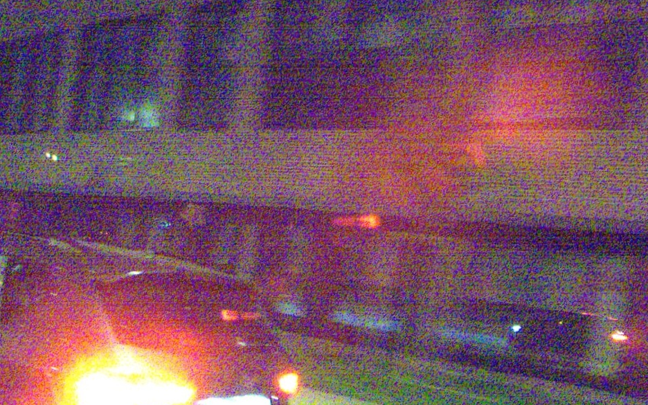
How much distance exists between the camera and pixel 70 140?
18331 mm

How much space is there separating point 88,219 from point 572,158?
47.2ft

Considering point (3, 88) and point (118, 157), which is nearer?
point (118, 157)

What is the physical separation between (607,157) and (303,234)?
28.0 feet

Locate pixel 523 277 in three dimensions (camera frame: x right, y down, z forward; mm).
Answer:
(4252, 1576, 14892)

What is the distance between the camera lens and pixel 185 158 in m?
15.8

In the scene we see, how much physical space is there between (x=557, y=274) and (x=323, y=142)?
5.57 meters

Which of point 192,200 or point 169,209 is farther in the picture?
point 169,209

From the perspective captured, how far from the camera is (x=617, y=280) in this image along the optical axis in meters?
13.0

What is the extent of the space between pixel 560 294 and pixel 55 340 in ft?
43.3

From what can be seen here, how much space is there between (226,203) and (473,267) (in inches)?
236

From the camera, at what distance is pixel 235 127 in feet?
49.7

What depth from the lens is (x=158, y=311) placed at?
2.68m

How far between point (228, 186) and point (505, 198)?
6.04 meters

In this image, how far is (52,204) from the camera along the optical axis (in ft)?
71.6

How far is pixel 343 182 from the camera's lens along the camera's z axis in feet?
44.2

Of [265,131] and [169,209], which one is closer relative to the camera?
[265,131]

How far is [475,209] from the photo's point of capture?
39.5 ft

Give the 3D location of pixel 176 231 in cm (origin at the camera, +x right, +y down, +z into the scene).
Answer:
(-446, 83, 2034)

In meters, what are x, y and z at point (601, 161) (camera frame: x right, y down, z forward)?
(4.34, -0.58, 11.18)

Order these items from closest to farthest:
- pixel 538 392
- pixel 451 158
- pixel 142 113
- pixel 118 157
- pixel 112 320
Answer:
pixel 112 320 < pixel 451 158 < pixel 538 392 < pixel 118 157 < pixel 142 113

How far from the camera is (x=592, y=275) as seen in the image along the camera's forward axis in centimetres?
1418

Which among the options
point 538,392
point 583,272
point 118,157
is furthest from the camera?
point 118,157
